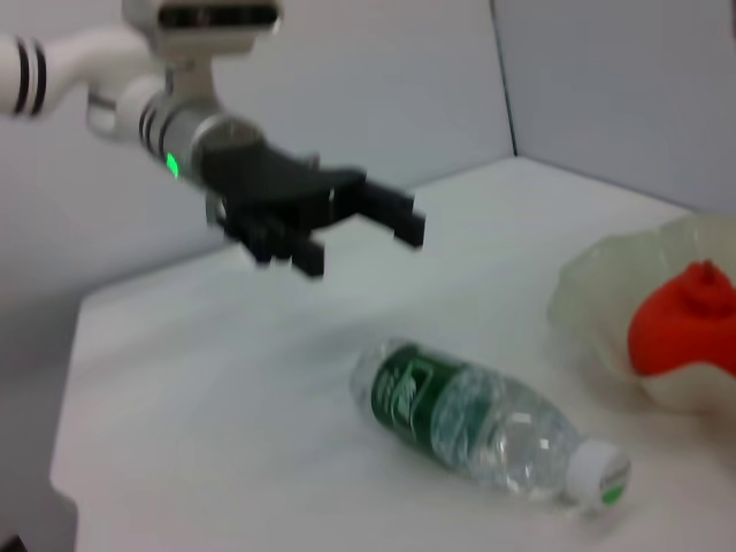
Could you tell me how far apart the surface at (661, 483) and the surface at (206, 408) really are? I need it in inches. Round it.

Approximately 13 in

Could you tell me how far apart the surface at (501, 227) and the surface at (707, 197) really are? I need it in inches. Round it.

Approximately 8 in

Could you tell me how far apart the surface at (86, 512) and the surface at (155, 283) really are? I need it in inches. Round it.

Approximately 16 in

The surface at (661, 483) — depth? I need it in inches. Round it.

Approximately 15 in

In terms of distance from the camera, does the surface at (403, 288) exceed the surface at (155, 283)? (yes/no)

No

